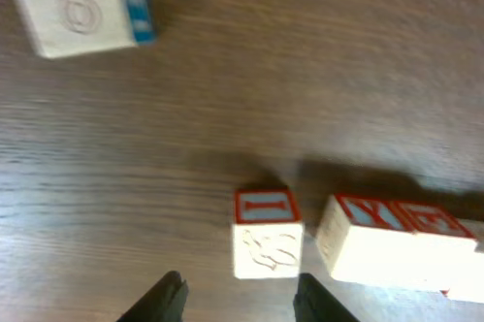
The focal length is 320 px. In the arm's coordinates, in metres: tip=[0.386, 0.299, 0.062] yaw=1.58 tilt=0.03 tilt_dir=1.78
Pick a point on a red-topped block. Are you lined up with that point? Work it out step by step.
Red-topped block: pixel (268, 232)
Spot straight below the gripper: (235, 204)
Gap right in the picture ~ 0.014 m
Gap up in the picture ~ -0.007 m
Picture right, in the arm's axes = (cos(yaw), sin(yaw)) = (cos(1.58), sin(1.58)) = (-0.009, 1.000)
Picture up, in the arm's axes = (-sin(yaw), cos(yaw)) = (-1.000, -0.009)
Move = gap right * picture right + gap up * picture up = 0.014 * (-0.009, 1.000) + (-0.007) * (-1.000, -0.009) = (0.007, 0.014) m
New position = tip + move = (0.386, 0.299) + (0.007, 0.014) = (0.393, 0.313) m
Distance to move = sqrt(0.007**2 + 0.014**2) = 0.016 m
Lined up (within 0.02 m)? 0.016 < 0.02, so yes
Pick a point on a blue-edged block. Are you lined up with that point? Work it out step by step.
Blue-edged block: pixel (85, 22)
Spot straight below the gripper: (235, 204)
Gap right in the picture ~ -0.046 m
Gap up in the picture ~ 0.072 m
Picture right, in the arm's axes = (cos(yaw), sin(yaw)) = (cos(1.58), sin(1.58)) = (-0.009, 1.000)
Picture up, in the arm's axes = (-sin(yaw), cos(yaw)) = (-1.000, -0.009)
Move = gap right * picture right + gap up * picture up = -0.046 * (-0.009, 1.000) + 0.072 * (-1.000, -0.009) = (-0.072, -0.047) m
New position = tip + move = (0.386, 0.299) + (-0.072, -0.047) = (0.314, 0.252) m
Distance to move = sqrt((-0.072)**2 + (-0.047)**2) = 0.086 m
Lined up (within 0.02 m)? 0.086 >= 0.02, so no
